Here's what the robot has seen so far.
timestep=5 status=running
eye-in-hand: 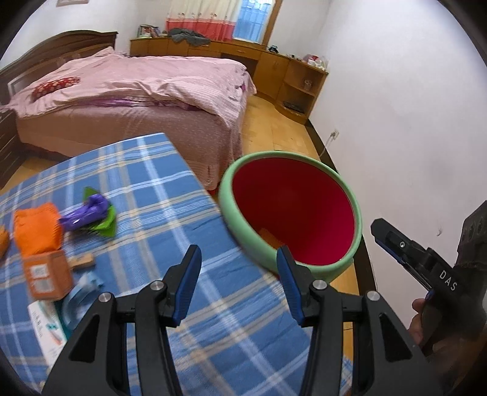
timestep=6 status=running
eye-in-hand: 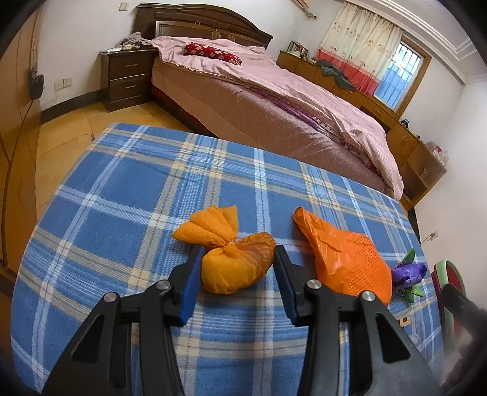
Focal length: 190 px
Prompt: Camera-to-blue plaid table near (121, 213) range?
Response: 4.9 in.

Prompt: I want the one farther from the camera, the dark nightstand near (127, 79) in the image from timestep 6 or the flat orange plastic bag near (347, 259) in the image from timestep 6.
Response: The dark nightstand.

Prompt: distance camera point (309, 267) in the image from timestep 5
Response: 8.0 in.

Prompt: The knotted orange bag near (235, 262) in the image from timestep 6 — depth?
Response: 4.1 in.

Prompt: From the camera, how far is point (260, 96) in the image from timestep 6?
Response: 31.8 in.

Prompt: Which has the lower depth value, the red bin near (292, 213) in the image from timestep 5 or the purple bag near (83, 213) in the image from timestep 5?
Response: The purple bag.

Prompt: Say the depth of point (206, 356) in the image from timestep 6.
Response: 3.2 in.

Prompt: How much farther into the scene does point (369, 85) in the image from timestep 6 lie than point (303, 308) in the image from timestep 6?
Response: 79.0 in.

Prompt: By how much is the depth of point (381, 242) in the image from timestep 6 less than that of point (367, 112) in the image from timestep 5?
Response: 32.5 in.

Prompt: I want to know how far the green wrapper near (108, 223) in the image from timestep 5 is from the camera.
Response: 7.1 in.

